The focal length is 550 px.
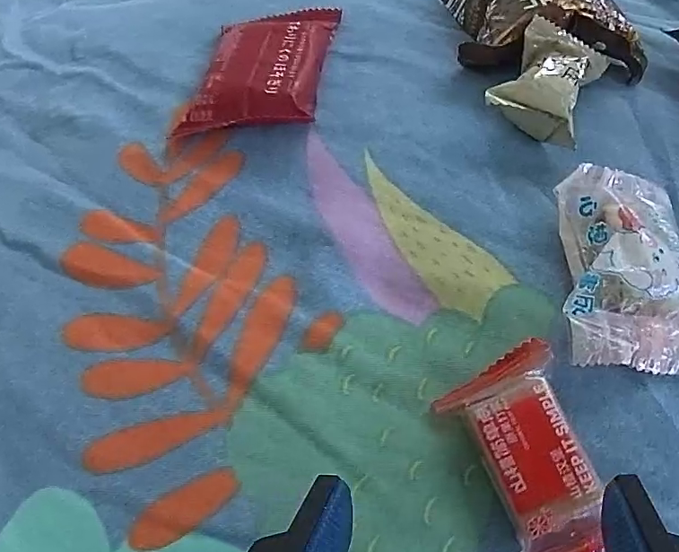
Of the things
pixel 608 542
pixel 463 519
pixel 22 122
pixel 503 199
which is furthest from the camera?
pixel 22 122

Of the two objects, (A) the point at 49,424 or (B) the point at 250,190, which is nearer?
(A) the point at 49,424

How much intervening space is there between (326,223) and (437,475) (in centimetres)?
8.9

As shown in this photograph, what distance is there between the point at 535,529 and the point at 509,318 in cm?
6.5

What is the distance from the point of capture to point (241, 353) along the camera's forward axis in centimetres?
16.2

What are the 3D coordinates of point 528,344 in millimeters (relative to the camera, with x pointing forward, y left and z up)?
(152, -55, -19)

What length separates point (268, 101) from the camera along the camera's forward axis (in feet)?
0.665

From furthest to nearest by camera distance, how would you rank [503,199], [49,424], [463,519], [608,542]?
[503,199] > [49,424] > [463,519] > [608,542]

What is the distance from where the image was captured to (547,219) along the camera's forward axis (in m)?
0.175

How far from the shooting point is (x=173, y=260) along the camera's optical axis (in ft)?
0.595

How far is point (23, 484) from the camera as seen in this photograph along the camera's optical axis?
0.478ft

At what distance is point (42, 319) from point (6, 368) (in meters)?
0.022

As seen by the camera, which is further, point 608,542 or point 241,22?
point 241,22

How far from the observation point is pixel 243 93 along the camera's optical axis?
0.205 meters

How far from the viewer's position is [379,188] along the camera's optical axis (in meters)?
0.188

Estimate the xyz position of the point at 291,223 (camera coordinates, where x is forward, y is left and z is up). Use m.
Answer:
(0.184, 0.016, 0.018)

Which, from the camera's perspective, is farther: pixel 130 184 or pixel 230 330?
pixel 130 184

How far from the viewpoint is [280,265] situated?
0.579ft

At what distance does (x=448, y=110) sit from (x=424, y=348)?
0.099 meters

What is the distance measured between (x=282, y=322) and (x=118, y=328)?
0.184ft

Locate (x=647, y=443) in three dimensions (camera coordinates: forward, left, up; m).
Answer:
(0.132, -0.086, -0.047)

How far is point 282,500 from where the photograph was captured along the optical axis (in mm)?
137

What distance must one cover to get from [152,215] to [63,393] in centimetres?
6.9
